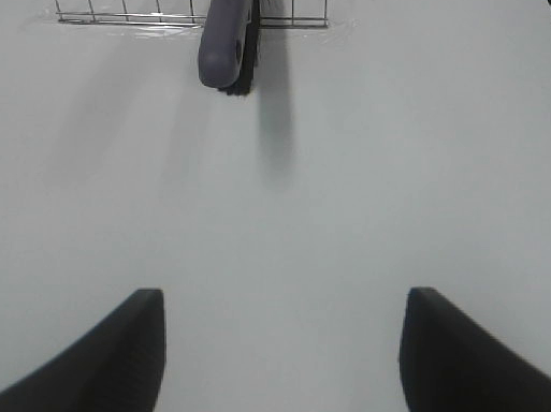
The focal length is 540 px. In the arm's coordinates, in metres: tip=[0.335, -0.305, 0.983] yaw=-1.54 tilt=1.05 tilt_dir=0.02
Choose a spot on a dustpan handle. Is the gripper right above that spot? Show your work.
Dustpan handle: pixel (220, 54)
Where the gripper would land: below the picture
Offset right in the picture ~ -0.033 m
Offset up in the picture ~ 0.237 m
Picture right, in the arm's axes = (cos(yaw), sin(yaw)) = (cos(-1.54), sin(-1.54)) = (0.031, -1.000)
Picture up, in the arm's axes = (-sin(yaw), cos(yaw)) = (1.000, 0.031)
Move = offset right * picture right + offset up * picture up = -0.033 * (0.031, -1.000) + 0.237 * (1.000, 0.031) = (0.236, 0.040) m
Target = tip + move = (0.335, -0.305) + (0.236, 0.040) = (0.571, -0.265) m
Length of the move = sqrt(0.236**2 + 0.040**2) = 0.239 m
Lined up (within 0.02 m)? 0.239 >= 0.02, so no
